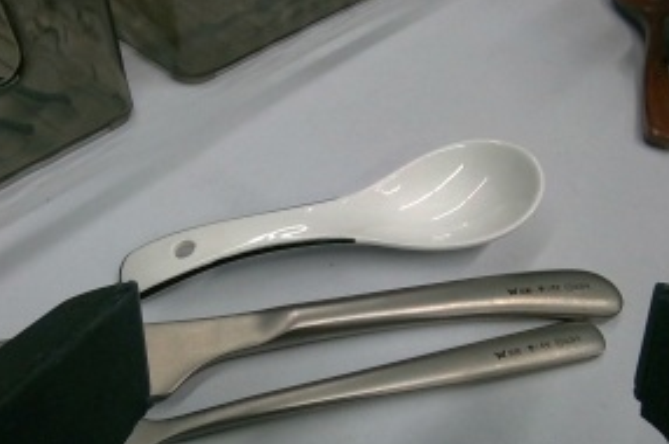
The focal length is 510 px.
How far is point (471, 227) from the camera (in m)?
0.162
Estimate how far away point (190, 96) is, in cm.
20.4
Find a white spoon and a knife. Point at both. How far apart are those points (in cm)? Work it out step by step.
White spoon: pixel (412, 202), depth ~ 16.9 cm
Knife: pixel (412, 307), depth ~ 14.9 cm
Difference in the image plane ~ 3.3 cm
Depth difference = 16.9 - 14.9 = 2.0 cm
Straight-line distance = sqrt(difference in the image plane**2 + depth difference**2) = sqrt(3.3**2 + 2.0**2) = 3.9 cm
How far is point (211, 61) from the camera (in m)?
0.208
